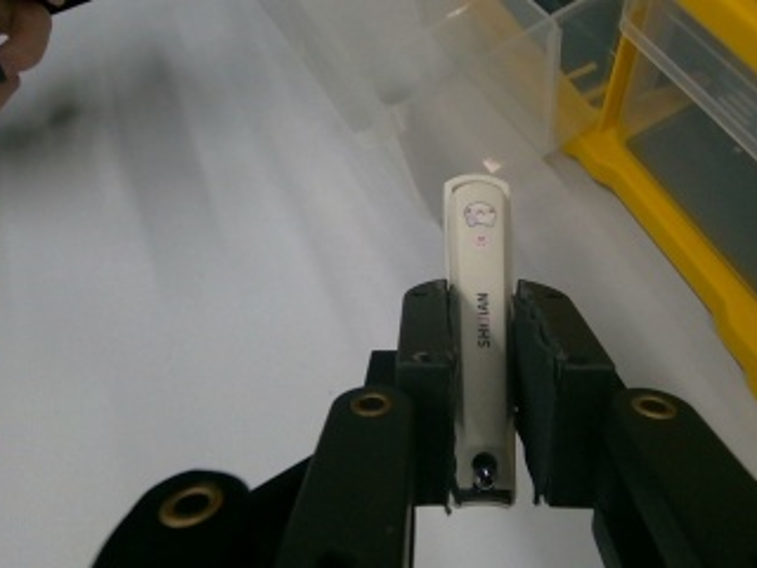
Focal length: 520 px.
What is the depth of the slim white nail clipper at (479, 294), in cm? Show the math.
True span ≈ 5.7 cm
Edge pixels: (477, 176), (483, 502)
Apparent span = √((483 - 477)² + (502 - 176)²) = 326 px
Distance from the camera = focal length · true span / apparent span = 520 · 5.7 / 326 = 9.1 cm
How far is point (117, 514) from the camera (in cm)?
22.6
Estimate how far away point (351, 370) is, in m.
0.241
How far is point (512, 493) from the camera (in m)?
0.083
